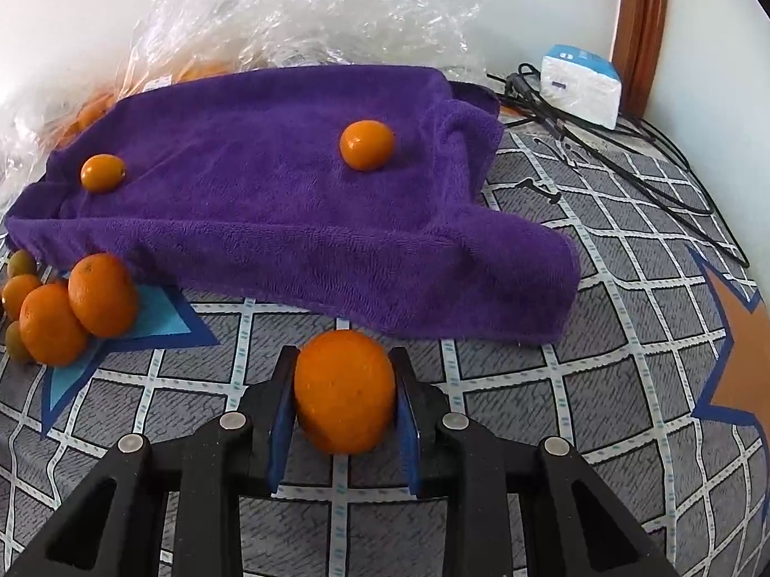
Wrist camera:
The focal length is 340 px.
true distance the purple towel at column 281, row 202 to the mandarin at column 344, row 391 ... 12.4 cm.
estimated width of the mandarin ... 2.9 cm.
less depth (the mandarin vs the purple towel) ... The mandarin.
